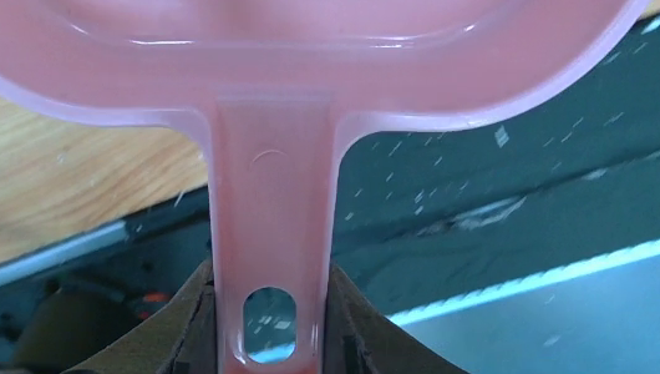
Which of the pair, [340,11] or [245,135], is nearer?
[245,135]

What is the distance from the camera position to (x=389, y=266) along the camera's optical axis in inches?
11.39

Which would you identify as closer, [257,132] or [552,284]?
[257,132]

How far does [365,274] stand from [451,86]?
0.18 m

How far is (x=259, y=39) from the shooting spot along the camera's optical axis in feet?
0.46

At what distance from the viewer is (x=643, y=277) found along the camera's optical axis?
0.30m

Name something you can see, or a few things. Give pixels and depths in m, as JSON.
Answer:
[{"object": "pink dustpan", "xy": [288, 15], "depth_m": 0.141}]

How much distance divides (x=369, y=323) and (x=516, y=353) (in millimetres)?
268

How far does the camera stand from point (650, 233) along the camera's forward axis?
0.28 meters

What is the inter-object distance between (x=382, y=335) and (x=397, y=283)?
0.675 feet

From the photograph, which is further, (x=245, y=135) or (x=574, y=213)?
(x=574, y=213)

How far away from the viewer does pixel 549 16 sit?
0.12 metres

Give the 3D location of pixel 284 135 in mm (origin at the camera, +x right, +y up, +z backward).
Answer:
(-10, 11, -119)

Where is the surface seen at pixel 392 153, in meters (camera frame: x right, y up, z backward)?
(0.028, 0.015, -0.256)

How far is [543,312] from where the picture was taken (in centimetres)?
31.6

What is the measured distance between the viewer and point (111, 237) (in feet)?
0.91

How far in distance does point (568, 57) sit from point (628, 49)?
15.3 cm

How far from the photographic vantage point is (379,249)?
283 mm
